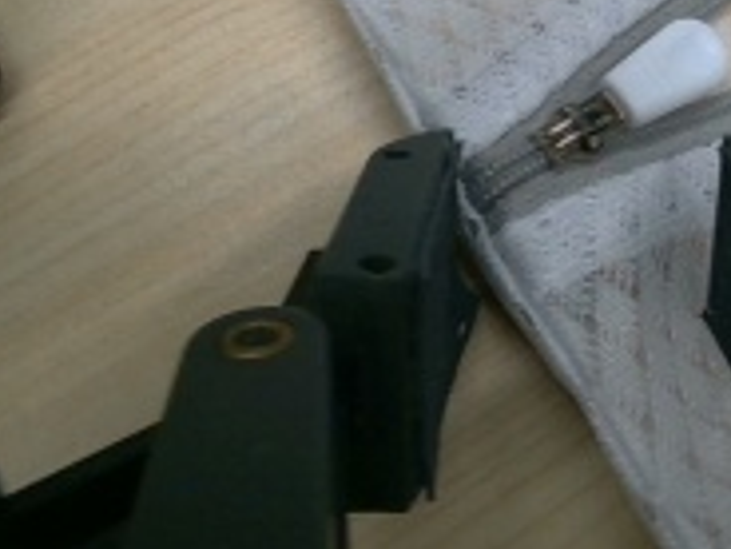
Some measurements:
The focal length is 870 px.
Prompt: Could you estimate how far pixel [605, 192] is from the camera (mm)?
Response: 111 mm.

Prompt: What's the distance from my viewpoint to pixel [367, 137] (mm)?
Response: 117 mm.

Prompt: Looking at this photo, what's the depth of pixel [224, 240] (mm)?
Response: 117 mm.

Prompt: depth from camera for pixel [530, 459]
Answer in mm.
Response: 108 mm.

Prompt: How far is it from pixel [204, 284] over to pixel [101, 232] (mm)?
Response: 15 mm.

